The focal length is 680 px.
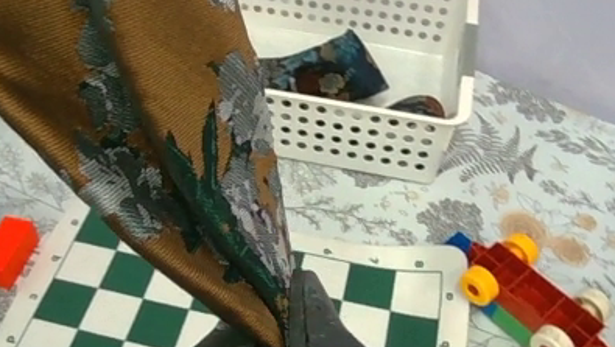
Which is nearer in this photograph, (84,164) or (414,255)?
(84,164)

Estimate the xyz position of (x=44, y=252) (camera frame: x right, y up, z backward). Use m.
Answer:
(-0.211, -0.064, -0.531)

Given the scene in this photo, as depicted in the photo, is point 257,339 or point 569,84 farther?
point 569,84

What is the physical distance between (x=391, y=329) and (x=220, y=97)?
42.3 centimetres

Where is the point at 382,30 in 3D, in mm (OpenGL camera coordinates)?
(78, 150, -720)

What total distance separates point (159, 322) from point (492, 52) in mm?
435

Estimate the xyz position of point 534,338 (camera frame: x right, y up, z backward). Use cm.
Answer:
(15.4, -11.2, -45.7)

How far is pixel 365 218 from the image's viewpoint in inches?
22.55

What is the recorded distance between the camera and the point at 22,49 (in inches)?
3.07

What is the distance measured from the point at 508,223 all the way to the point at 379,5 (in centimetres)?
26.7

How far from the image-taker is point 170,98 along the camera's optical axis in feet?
0.301

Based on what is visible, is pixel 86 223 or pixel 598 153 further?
pixel 598 153

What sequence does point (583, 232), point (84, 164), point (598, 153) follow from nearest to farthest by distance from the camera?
point (84, 164) → point (583, 232) → point (598, 153)

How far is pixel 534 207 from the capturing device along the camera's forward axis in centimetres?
59.3

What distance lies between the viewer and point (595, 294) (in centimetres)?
47.3

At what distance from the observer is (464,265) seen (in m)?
0.504

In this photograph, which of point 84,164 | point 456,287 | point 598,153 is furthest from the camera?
point 598,153

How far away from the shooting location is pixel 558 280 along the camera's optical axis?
1.772ft

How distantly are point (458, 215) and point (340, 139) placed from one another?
0.121 metres

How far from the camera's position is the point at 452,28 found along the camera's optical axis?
69.8cm

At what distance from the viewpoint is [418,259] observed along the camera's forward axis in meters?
0.536

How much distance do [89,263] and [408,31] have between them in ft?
1.318

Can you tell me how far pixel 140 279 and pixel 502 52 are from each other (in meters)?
0.426
